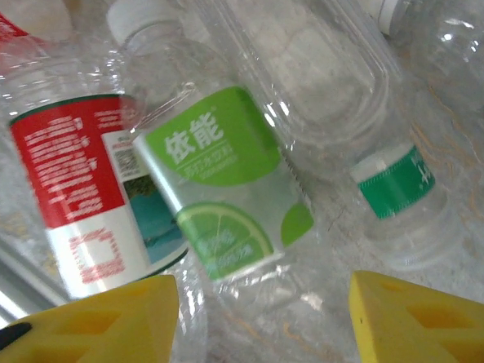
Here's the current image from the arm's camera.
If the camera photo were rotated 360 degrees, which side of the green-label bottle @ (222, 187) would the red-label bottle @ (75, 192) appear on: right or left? left
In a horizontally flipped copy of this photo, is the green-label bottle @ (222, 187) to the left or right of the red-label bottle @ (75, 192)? left
